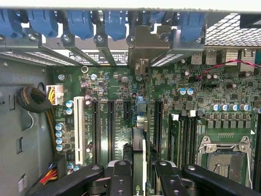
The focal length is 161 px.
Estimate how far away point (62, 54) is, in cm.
13.3
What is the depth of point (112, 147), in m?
0.216
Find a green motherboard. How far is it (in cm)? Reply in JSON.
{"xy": [118, 134], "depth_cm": 21.5}
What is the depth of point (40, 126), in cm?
18.9
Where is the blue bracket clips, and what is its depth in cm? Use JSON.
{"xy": [114, 20], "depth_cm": 8.4}
